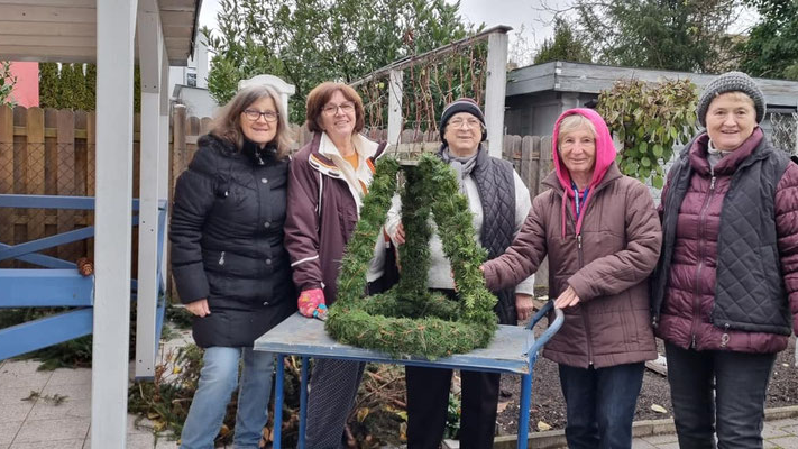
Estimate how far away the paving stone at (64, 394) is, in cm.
458.2
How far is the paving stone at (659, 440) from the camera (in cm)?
412.9
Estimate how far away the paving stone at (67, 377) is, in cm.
488.7
